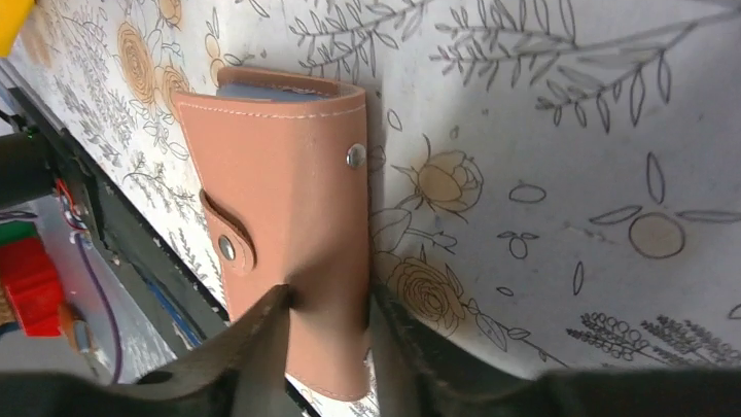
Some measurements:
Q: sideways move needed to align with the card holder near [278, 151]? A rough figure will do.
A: 14 mm left.
